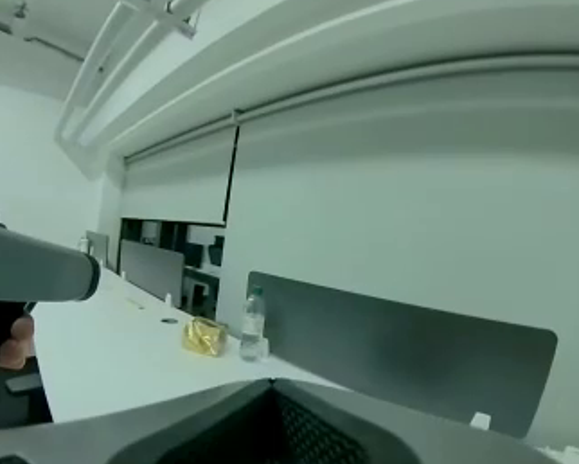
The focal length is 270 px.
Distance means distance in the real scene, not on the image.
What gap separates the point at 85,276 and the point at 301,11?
4.047ft

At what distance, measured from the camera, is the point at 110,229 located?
7.905 ft

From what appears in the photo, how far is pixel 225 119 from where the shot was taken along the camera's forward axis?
4.865 feet

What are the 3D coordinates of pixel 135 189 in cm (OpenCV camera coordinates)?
(-141.9, -40.8, 230.1)

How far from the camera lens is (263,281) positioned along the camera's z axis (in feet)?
2.73

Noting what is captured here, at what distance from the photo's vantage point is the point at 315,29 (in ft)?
3.01

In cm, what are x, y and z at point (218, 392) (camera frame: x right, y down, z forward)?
(-2.7, 6.1, 9.1)

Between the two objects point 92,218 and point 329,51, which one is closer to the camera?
point 329,51

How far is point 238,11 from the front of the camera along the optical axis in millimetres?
1067

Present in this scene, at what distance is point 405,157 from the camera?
880mm

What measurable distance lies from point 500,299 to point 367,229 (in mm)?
477

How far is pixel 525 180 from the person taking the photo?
0.64 metres

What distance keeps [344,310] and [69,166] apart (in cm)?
344.4

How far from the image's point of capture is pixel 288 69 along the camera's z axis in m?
1.03

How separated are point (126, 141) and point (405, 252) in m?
2.30

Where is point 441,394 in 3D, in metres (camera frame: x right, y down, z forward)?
(0.334, 0.348, 0.488)

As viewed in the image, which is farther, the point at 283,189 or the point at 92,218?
the point at 92,218

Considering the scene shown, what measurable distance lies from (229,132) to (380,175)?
3.126ft

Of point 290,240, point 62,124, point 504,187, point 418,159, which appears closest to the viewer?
point 504,187

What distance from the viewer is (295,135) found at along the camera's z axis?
47.05 inches

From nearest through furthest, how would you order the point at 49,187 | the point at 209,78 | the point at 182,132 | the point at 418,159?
the point at 418,159, the point at 209,78, the point at 182,132, the point at 49,187

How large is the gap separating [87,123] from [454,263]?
3013mm

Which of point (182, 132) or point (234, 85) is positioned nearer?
point (234, 85)
